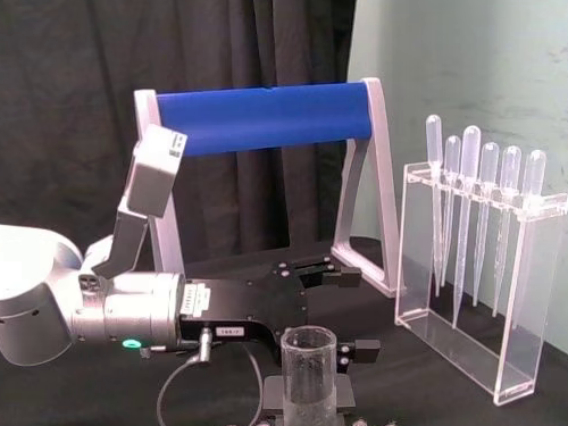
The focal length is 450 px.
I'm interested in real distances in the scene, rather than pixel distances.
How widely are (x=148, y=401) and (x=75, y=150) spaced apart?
823mm

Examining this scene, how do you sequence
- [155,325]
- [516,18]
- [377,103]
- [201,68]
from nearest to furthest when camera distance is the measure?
[155,325] < [377,103] < [516,18] < [201,68]

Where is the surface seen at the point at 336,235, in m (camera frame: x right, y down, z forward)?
(0.084, 0.037, 0.716)

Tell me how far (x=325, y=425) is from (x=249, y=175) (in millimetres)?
901

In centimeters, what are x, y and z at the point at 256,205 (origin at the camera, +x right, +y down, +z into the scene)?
(-6.5, -1.8, 104.4)

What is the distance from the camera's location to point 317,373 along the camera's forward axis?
0.459 ft

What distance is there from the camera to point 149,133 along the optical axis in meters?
0.260

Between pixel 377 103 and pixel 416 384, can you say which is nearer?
pixel 416 384

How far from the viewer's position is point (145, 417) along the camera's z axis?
398 millimetres

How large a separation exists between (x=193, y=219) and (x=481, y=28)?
2.515ft

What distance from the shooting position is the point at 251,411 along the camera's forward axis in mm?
399

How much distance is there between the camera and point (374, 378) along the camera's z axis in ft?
1.431

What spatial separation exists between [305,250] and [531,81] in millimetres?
485

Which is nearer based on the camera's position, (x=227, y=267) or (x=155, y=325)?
(x=155, y=325)

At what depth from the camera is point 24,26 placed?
99.0cm

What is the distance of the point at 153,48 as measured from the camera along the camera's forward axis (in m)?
1.061

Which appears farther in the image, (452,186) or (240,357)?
(240,357)

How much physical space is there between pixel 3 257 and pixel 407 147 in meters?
1.010

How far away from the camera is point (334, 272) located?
15.28 inches

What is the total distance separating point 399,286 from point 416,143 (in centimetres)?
68.0

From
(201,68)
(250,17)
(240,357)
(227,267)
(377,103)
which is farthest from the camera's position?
(201,68)

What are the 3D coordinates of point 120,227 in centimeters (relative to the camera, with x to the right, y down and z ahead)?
(-10.1, 0.9, 27.6)

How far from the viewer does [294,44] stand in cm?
82.1
